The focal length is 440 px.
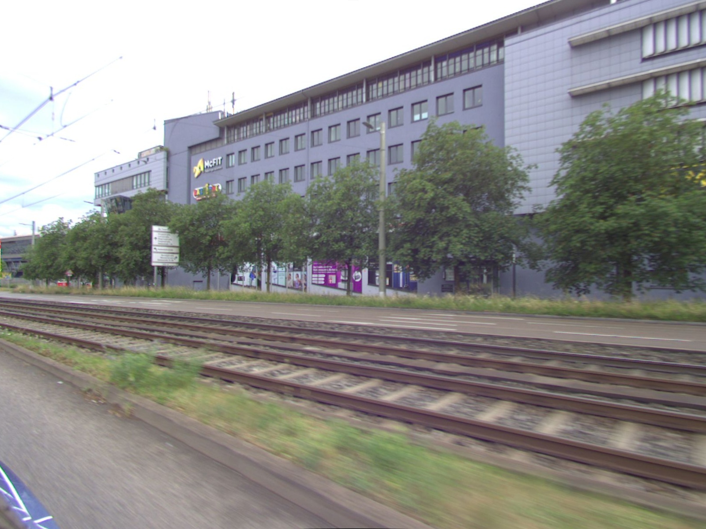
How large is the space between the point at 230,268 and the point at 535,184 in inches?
1055

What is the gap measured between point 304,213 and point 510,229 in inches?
591

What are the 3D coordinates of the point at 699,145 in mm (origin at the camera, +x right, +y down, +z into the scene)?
(14081, -4713, 17775)

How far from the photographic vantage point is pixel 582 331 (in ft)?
42.5

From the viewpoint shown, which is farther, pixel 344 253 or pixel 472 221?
pixel 344 253

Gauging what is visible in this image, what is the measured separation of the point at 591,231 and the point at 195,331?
17481mm

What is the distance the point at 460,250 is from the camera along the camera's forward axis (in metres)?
21.8

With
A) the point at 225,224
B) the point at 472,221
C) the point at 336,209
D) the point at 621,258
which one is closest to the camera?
the point at 621,258

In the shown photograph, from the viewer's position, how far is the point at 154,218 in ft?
153

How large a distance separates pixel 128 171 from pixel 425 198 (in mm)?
66856

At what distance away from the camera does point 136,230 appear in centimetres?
4496

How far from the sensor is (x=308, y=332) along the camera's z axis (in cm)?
1216

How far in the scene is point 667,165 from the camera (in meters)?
17.5

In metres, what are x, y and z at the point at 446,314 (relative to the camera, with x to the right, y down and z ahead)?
(4.52, 2.37, 21.32)

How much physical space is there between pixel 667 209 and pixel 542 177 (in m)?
16.9

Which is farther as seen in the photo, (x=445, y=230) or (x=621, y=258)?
(x=445, y=230)

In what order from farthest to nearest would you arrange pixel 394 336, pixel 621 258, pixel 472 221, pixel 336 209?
pixel 336 209 > pixel 472 221 > pixel 621 258 > pixel 394 336

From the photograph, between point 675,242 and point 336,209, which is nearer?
point 675,242

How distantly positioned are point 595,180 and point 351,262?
54.5ft

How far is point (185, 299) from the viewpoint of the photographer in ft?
120

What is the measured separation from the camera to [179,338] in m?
11.4

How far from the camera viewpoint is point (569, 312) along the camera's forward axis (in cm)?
1809

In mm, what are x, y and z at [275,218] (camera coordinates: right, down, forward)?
(-6325, -3588, 35700)
